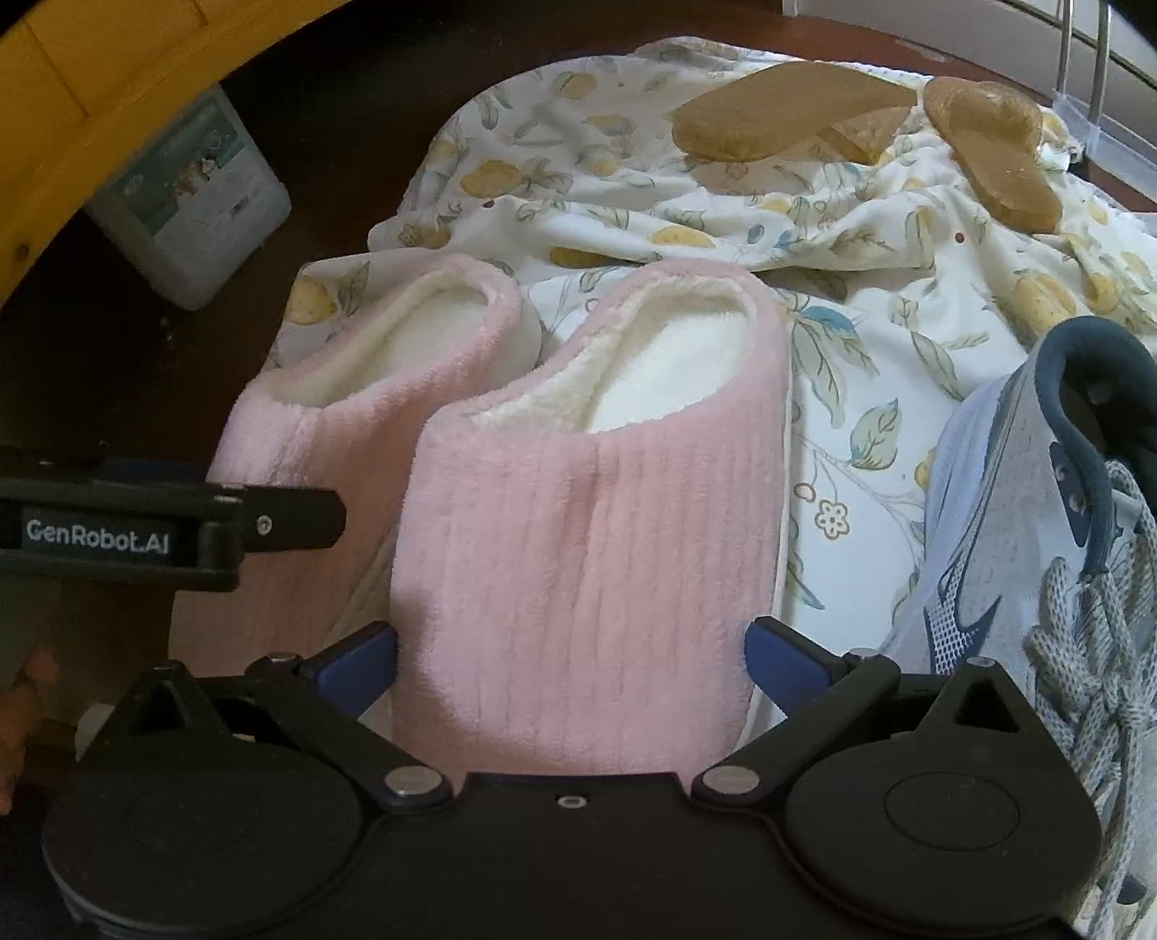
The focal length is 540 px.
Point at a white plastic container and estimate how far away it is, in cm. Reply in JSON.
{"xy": [199, 197], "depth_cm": 29.4}
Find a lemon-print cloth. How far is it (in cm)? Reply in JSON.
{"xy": [560, 178], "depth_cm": 28.3}
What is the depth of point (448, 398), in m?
0.20
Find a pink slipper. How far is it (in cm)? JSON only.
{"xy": [588, 560], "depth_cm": 14.6}
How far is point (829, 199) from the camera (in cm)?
23.9
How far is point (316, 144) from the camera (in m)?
0.45
